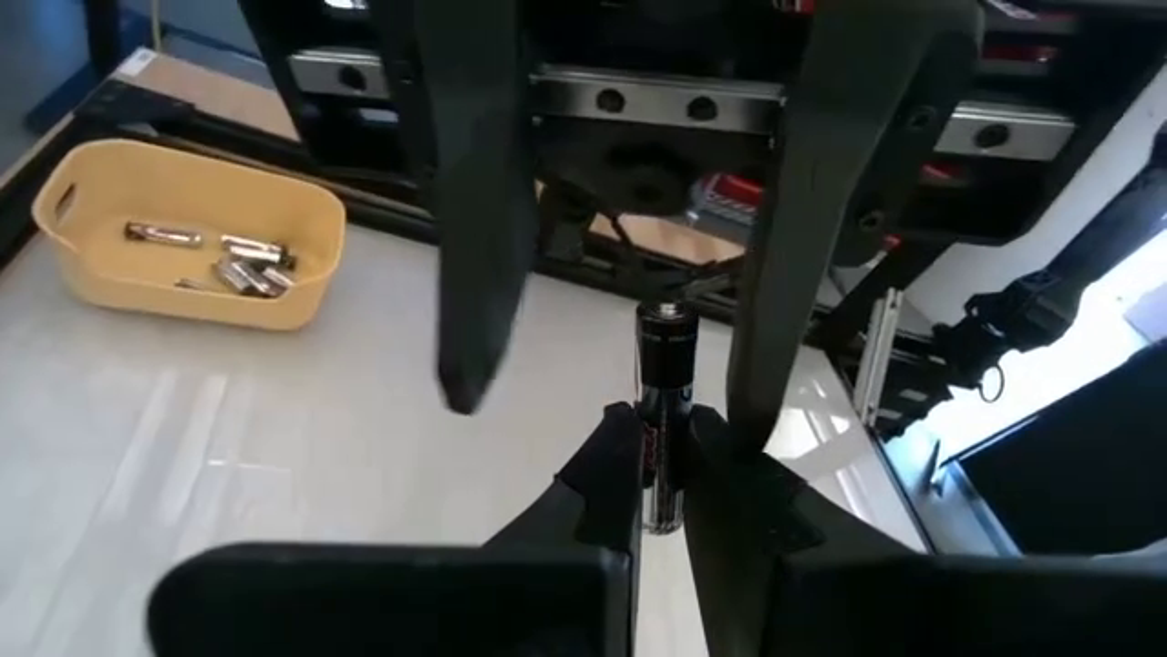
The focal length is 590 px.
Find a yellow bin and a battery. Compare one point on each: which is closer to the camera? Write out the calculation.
Yellow bin: at (123, 181), depth: about 39.1 cm
Battery: at (666, 320), depth: about 9.4 cm
Comparison: 9.4 < 39.1
Answer: battery
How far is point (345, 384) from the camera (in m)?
0.400
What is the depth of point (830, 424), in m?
0.617
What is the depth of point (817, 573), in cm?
5.1
